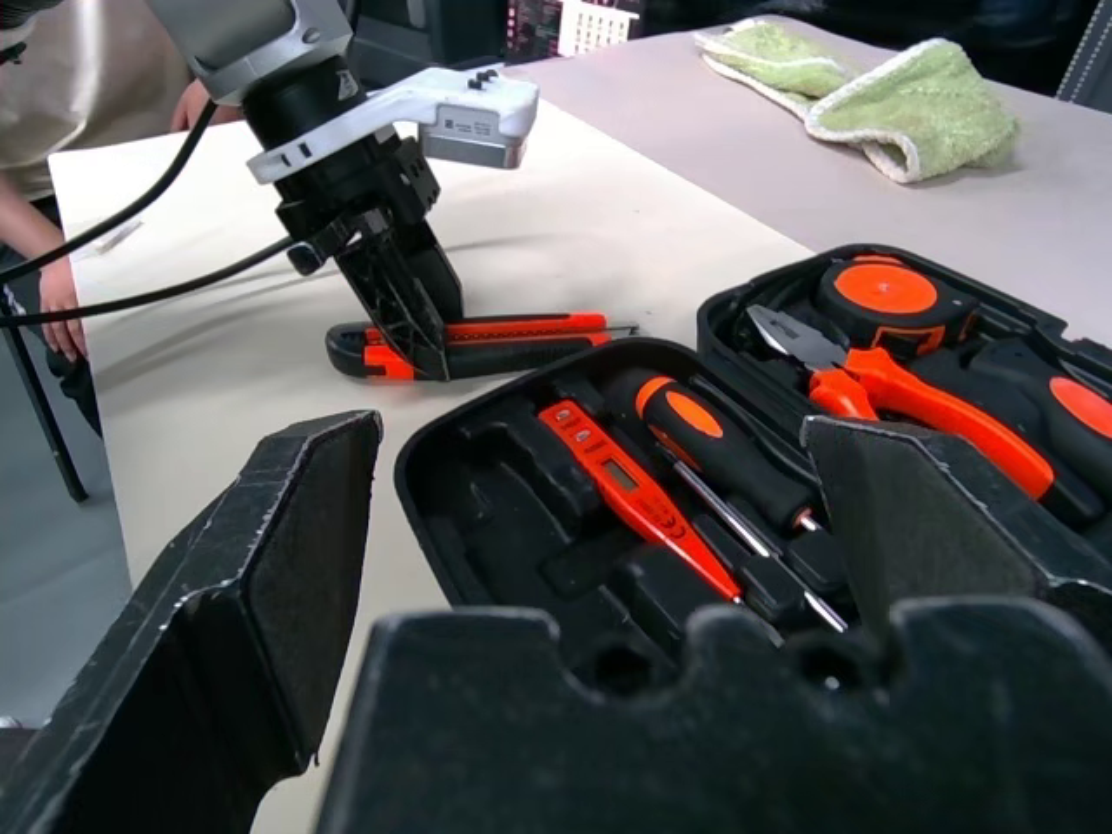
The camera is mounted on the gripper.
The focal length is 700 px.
the slim orange tester screwdriver @ (636, 497) width, estimated (cm): 1.8
viewer distance to the black-and-orange screwdriver @ (723, 452) (cm): 25.6
